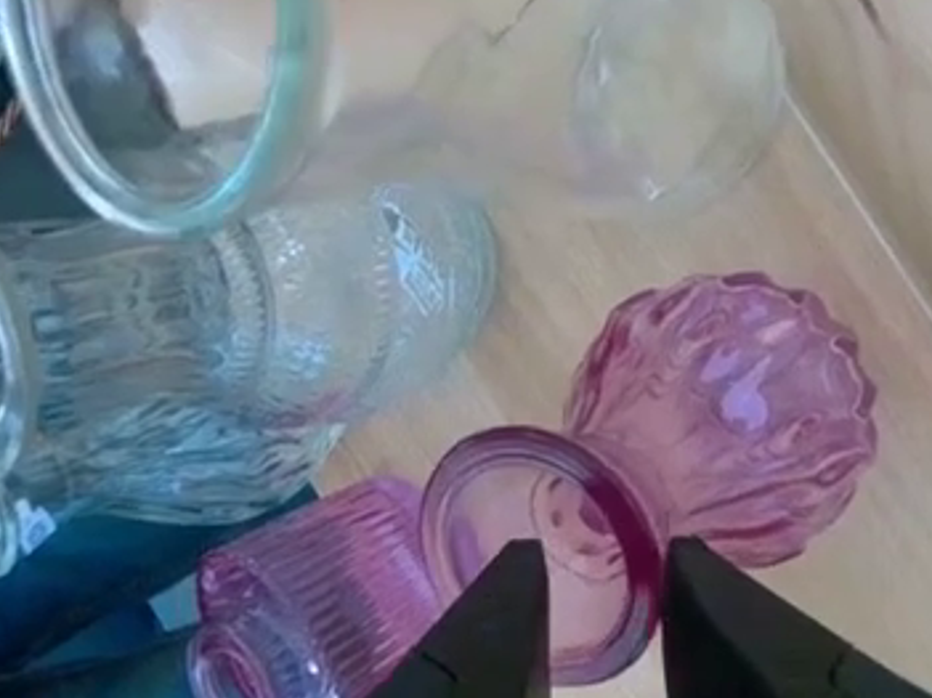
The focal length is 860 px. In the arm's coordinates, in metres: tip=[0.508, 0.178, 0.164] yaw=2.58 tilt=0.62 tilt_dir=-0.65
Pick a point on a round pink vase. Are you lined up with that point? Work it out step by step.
Round pink vase: at (728, 415)
Going straight down, the gripper lands at: (610, 571)
Error right in the picture ≈ 0.002 m
Error up in the picture ≈ 0.014 m
Picture right, in the arm's axes = (cos(yaw), sin(yaw)) = (cos(2.58), sin(2.58)) = (-0.846, 0.533)
Picture up, in the arm's axes = (-sin(yaw), cos(yaw)) = (-0.533, -0.846)
Move = error right * picture right + error up * picture up = 0.002 * (-0.846, 0.533) + 0.014 * (-0.533, -0.846) = (-0.009, -0.011) m
Target = tip + move = (0.508, 0.178) + (-0.009, -0.011) = (0.499, 0.167) m
Distance to move = sqrt((-0.009)^2 + (-0.011)^2) = 0.014 m
Lined up (within 0.02 m)? 0.014 < 0.02, so yes
